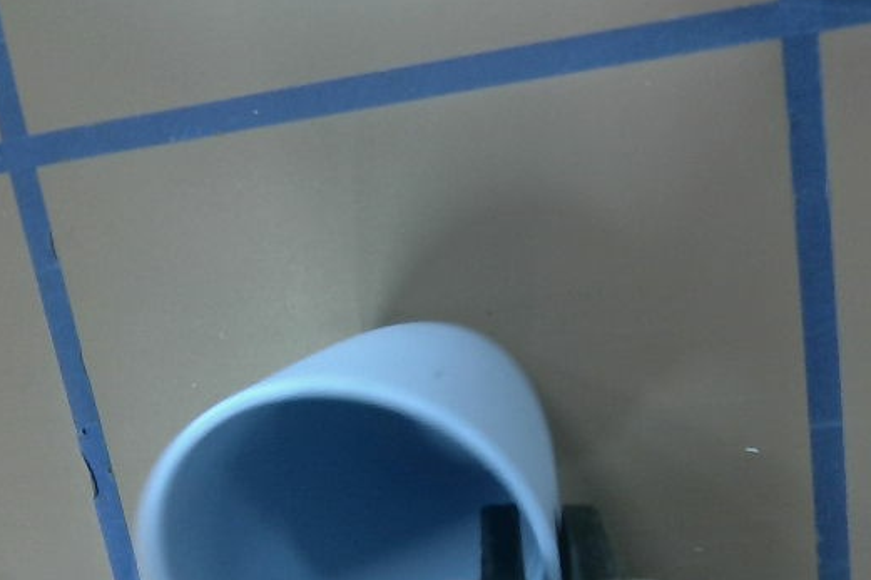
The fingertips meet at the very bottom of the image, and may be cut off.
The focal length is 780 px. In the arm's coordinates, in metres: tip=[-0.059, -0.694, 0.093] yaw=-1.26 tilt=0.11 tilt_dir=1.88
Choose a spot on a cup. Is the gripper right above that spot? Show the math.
Cup: pixel (328, 490)
Where the gripper would land: (541, 553)
Offset right in the picture ≈ -0.059 m
Offset up in the picture ≈ -0.005 m, ignoring height (the point only appears above the landing spot because of the viewpoint)
Picture right, in the arm's axes = (cos(yaw), sin(yaw)) = (cos(-1.26), sin(-1.26)) = (0.306, -0.952)
Picture up, in the arm's axes = (-sin(yaw), cos(yaw)) = (0.952, 0.306)
Move = offset right · picture right + offset up · picture up = -0.059 · (0.306, -0.952) + (-0.005) · (0.952, 0.306) = (-0.023, 0.055) m
New position = tip + move = (-0.059, -0.694) + (-0.023, 0.055) = (-0.082, -0.639) m
Length of the move = √((-0.023)² + 0.055²) = 0.060 m
Lined up (within 0.02 m)? 0.060 ≥ 0.02, so no
